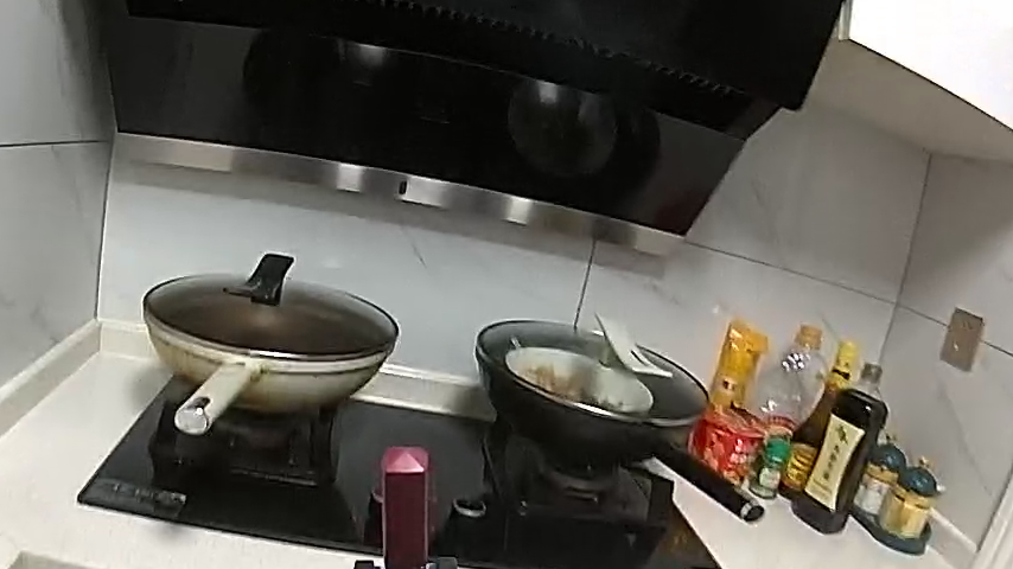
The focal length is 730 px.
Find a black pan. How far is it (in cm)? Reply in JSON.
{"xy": [583, 436], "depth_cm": 85.4}
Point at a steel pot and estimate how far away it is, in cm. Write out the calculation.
Location: (273, 345)
Endpoints: (256, 269), (294, 410)
Span in the image = √((294 − 256)² + (410 − 269)²) = 146 px
True span ≈ 17.2 cm
Depth = focal length × true span ÷ span in the image = 730 × 17.2 ÷ 146 = 86.0 cm
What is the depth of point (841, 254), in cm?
115.5
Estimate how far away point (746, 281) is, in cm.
116.7
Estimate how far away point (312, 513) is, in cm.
79.8
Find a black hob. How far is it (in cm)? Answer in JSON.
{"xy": [286, 479], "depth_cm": 85.3}
